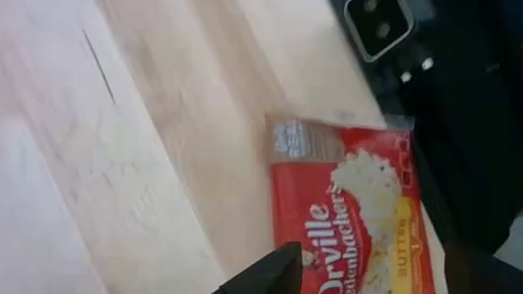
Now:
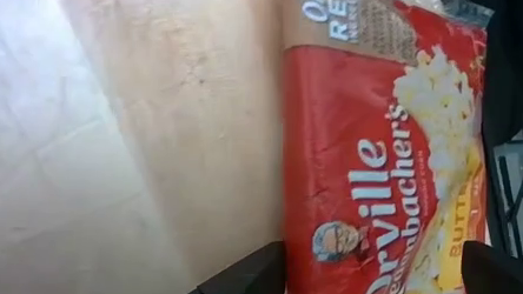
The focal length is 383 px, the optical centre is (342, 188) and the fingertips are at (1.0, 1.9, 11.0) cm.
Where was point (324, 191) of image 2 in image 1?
[292, 233]
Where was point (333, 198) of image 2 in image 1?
[297, 236]
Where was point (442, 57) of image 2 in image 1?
[365, 153]
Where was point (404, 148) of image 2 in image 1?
[341, 208]
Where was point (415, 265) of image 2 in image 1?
[366, 280]
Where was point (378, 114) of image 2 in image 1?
[322, 191]
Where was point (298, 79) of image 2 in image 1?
[276, 180]
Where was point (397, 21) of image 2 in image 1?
[331, 141]
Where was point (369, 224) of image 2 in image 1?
[319, 250]
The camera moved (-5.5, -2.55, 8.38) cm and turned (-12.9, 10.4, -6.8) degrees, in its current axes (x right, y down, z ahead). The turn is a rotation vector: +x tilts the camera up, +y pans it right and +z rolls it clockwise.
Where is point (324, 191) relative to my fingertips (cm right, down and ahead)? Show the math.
Match in image 1: (292, 233)
Lens distortion: small
With the camera's turn undone = (292, 233) rotated by (12.9, -10.4, 6.8) degrees = (219, 136)
Parallax in x = 219 - 324 = -105 px
Pixels from centre = 219 - 342 = -123 px
Depth = (focal length · move right - pixels from centre · move ahead) / parallax = (383 · (-5.5) - (-123) · 8.38) / (-105) = (-2106.5 - (-1030.74)) / (-105) = -1075.76 / (-105) = 10.2 cm
Right of the camera = (x - centre x) · depth / focal length = (324 - 342) · 10.2 / 383 = -0.5 cm
Down from the camera = (y - centre y) · depth / focal length = (191 - 188) · 10.2 / 383 = 0.1 cm
From the fingertips = (right, down, depth) - fingertips = (-0.5, 0.1, 10.2) - (1.0, 1.9, 11.0) = (-1.5, -1.8, -0.8) cm
If I closed now, would that point be between the fingertips? no
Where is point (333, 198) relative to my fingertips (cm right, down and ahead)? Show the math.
Match in image 1: (297, 236)
Lens distortion: small
With the camera's turn undone = (297, 236) rotated by (12.9, -10.4, 6.8) degrees = (224, 139)
Parallax in x = 224 - 333 = -109 px
Pixels from centre = 224 - 342 = -118 px
Depth = (focal length · move right - pixels from centre · move ahead) / parallax = (383 · (-5.5) - (-118) · 8.38) / (-109) = (-2106.5 - (-988.84)) / (-109) = -1117.66 / (-109) = 10.3 cm
Right of the camera = (x - centre x) · depth / focal length = (333 - 342) · 10.3 / 383 = -0.2 cm
Down from the camera = (y - centre y) · depth / focal length = (198 - 188) · 10.3 / 383 = 0.3 cm
From the fingertips = (right, down, depth) - fingertips = (-0.2, 0.3, 10.3) - (1.0, 1.9, 11.0) = (-1.2, -1.6, -0.7) cm
If I closed now, would that point be between the fingertips? maybe
